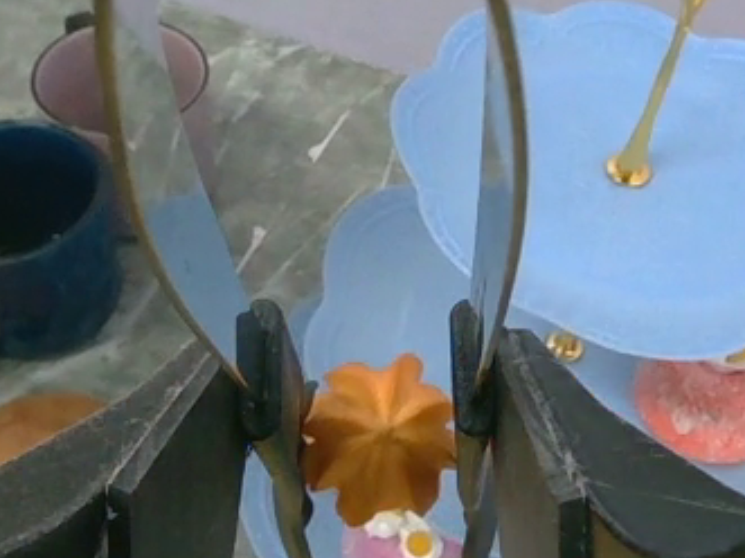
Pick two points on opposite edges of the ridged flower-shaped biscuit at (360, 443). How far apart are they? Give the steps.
Physical span ~ 2.1 cm
Edges: (304, 453), (449, 428)
Span in the image = sqrt((449 - 304)**2 + (453 - 428)**2) = 147 px
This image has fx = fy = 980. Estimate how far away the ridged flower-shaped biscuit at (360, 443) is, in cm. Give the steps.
Depth = focal length * physical span / span in the image = 980 * 2.1 / 147 = 14.0 cm
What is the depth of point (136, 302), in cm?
51.3
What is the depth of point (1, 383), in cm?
47.4
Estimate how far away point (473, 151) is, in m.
0.31
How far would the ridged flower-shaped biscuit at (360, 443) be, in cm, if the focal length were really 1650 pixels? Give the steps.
Depth = focal length * physical span / span in the image = 1650 * 2.1 / 147 = 23.6 cm
